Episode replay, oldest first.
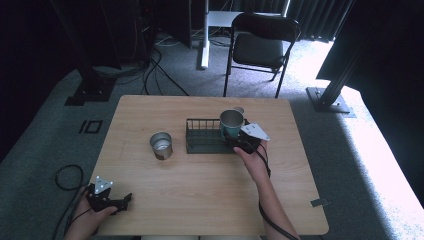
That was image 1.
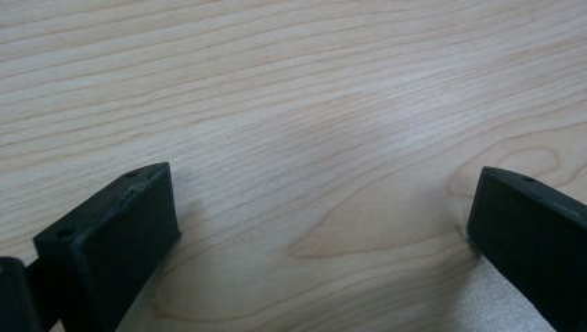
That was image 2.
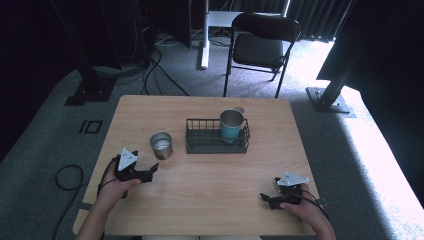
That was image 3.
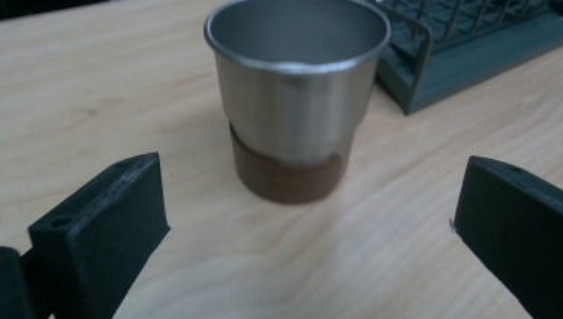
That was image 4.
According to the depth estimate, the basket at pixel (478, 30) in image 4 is 0.255 meters from the camera.
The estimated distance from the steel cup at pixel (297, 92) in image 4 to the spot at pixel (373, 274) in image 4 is 0.091 meters.
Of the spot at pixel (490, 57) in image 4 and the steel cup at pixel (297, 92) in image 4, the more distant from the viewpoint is the spot at pixel (490, 57) in image 4.
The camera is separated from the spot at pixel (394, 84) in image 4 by 0.227 meters.
